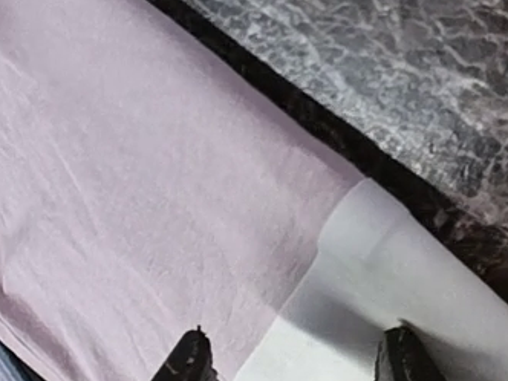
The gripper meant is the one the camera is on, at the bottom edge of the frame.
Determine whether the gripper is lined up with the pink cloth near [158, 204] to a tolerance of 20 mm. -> No.
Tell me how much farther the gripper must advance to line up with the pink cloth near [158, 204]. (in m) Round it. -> 0.04
